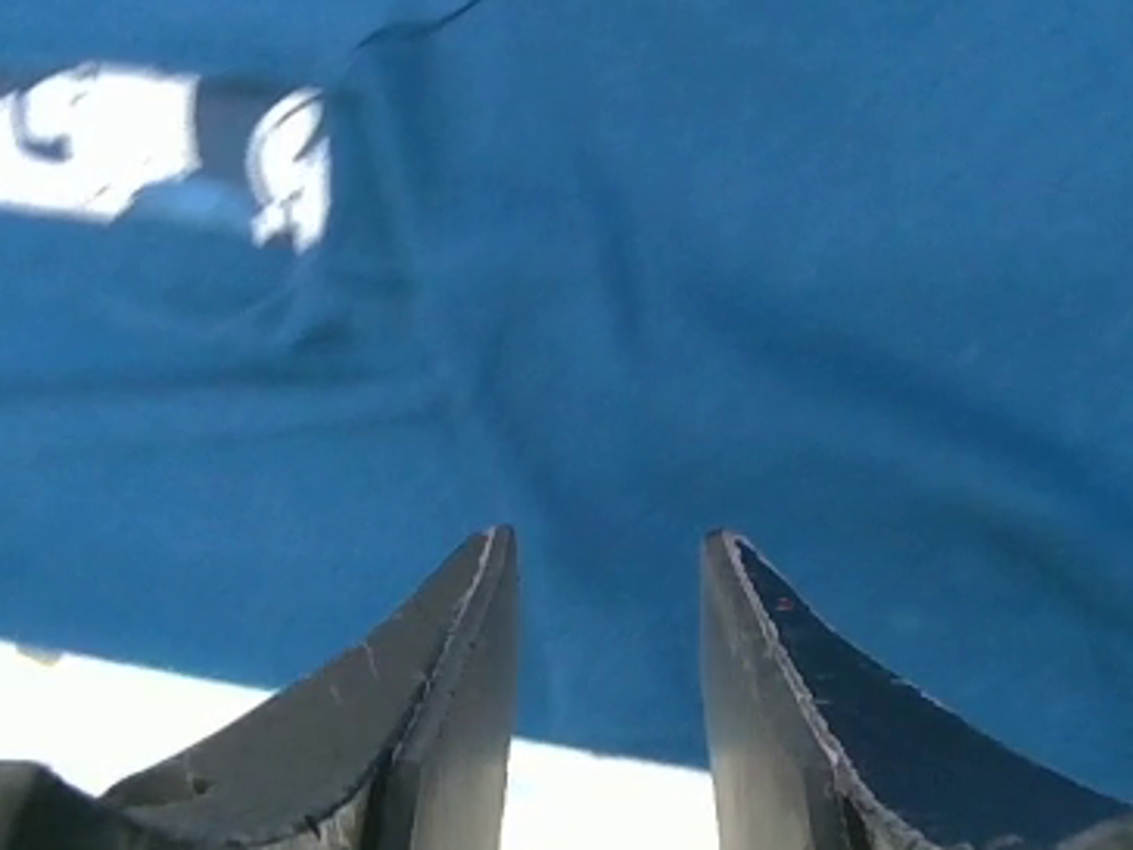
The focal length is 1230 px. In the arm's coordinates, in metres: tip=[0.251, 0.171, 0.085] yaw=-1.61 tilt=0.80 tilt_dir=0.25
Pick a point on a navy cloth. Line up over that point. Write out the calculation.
Navy cloth: pixel (960, 126)
Where the gripper would land: (721, 477)
Gap right in the image ≈ 0.039 m
Gap up in the image ≈ 0.059 m
Image right, in the arm's axes = (cos(yaw), sin(yaw)) = (cos(-1.61), sin(-1.61)) = (-0.039, -0.999)
Image up, in the arm's axes = (-sin(yaw), cos(yaw)) = (0.999, -0.039)
Move = gap right × image right + gap up × image up = 0.039 × (-0.039, -0.999) + 0.059 × (0.999, -0.039) = (0.057, -0.041) m
Goal = tip + move = (0.251, 0.171) + (0.057, -0.041) = (0.308, 0.130) m
Length of the move = √(0.057² + (-0.041)²) = 0.070 m
Lined up already (within 0.02 m)? 0.070 ≥ 0.02, so no
